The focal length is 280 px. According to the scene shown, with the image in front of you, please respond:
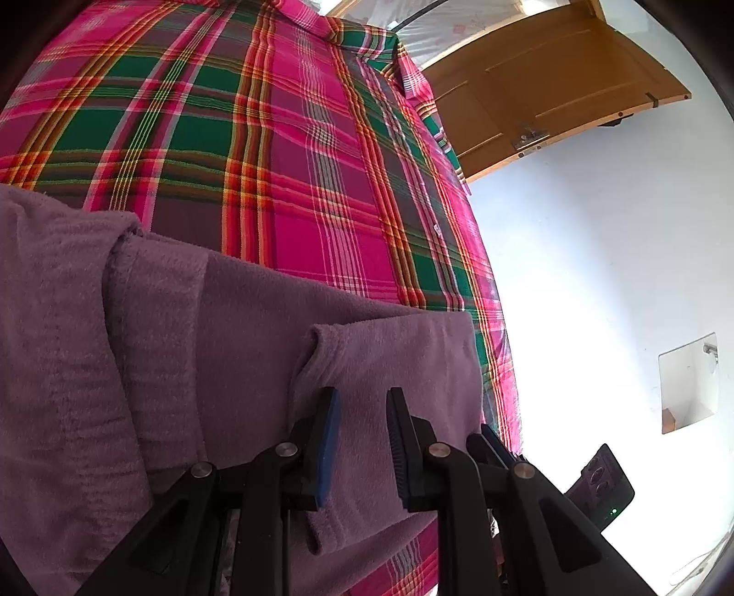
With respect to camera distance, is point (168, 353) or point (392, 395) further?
point (392, 395)

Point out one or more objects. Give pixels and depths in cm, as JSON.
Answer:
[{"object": "purple garment", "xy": [230, 344], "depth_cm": 10.1}]

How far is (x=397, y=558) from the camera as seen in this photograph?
138mm

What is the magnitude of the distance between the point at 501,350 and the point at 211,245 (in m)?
0.349

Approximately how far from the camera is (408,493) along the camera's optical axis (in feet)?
0.221

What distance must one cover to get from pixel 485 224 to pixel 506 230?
12.7cm

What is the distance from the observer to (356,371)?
13.0cm

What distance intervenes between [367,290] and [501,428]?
24.2 cm

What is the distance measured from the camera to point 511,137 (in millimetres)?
913

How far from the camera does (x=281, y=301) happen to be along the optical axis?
11.9cm

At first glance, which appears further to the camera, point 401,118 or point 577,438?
point 577,438

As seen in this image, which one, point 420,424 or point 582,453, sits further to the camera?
point 582,453

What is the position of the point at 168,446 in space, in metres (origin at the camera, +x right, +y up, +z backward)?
(-0.069, -0.044, -0.075)

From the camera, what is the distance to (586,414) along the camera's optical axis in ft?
3.275

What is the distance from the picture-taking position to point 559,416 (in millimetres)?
1103

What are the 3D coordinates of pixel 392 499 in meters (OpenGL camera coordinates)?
(0.015, -0.094, -0.129)

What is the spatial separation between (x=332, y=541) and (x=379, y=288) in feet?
0.515

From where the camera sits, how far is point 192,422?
0.273ft
